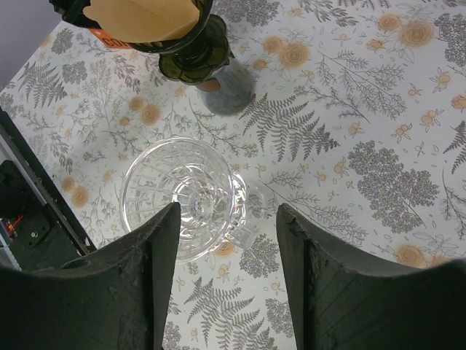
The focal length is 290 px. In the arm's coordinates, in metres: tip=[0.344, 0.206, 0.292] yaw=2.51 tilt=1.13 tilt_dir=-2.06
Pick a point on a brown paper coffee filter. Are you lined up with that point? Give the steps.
Brown paper coffee filter: at (132, 21)
Where the gripper would land if lowered straight down: (282, 228)
Offset right in the picture ≈ -0.097 m
Offset up in the picture ≈ 0.170 m
Picture right, in the arm's axes = (cos(yaw), sin(yaw)) = (cos(2.51), sin(2.51)) = (-0.807, 0.590)
Picture up, in the arm's axes = (-sin(yaw), cos(yaw)) = (-0.590, -0.807)
Move = offset right × picture right + offset up × picture up = -0.097 × (-0.807, 0.590) + 0.170 × (-0.590, -0.807) = (-0.022, -0.194) m
Target = tip + move = (0.344, 0.206) + (-0.022, -0.194) = (0.322, 0.012) m
Distance to move = √((-0.022)² + (-0.194)²) = 0.195 m
Lined up (within 0.02 m)? 0.195 ≥ 0.02, so no
